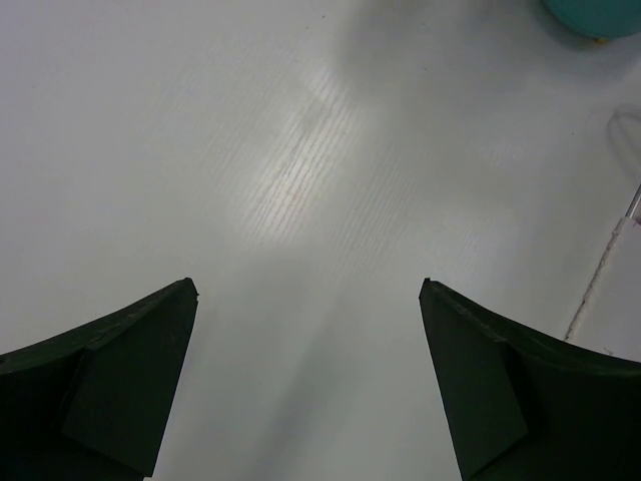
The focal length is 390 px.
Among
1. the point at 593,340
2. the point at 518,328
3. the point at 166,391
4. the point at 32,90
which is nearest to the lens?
the point at 518,328

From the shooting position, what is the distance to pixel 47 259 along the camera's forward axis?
300mm

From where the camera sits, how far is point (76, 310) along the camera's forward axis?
30.2 centimetres

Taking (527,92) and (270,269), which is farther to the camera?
(527,92)

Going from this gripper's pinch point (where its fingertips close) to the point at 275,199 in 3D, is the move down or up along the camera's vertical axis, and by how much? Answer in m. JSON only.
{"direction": "up", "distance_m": 0.052}

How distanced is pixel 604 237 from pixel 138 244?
417 mm

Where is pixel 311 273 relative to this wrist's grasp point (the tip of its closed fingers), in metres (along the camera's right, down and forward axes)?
(-0.004, 0.008, 0.179)

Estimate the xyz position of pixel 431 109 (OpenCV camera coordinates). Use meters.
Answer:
(0.095, -0.116, 0.346)

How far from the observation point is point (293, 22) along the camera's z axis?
1.088 ft

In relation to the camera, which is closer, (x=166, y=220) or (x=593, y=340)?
(x=166, y=220)

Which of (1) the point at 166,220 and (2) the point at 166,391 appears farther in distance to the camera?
(1) the point at 166,220

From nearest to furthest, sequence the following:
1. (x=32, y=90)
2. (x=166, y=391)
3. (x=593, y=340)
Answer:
(x=166, y=391) < (x=32, y=90) < (x=593, y=340)

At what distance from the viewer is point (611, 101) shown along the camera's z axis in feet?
1.223

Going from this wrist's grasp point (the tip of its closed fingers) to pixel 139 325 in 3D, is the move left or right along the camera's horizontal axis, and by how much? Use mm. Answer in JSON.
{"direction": "left", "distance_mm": 44}

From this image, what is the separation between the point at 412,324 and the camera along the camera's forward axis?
1.112ft

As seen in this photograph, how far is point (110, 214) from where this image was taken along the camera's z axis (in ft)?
1.009

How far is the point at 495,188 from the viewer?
353mm

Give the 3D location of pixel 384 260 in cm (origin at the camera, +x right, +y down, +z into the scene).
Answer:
(5.1, 1.6, 33.7)

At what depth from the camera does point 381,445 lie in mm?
332

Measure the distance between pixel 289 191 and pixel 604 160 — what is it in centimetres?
30.1

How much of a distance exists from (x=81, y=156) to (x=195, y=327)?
161mm

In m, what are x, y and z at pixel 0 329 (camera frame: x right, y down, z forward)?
(-0.246, 0.067, 0.295)

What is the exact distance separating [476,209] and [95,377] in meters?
0.328

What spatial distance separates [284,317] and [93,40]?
269mm

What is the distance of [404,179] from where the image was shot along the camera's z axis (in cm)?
34.1

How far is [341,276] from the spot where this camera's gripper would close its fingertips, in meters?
0.184

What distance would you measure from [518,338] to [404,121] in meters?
0.286
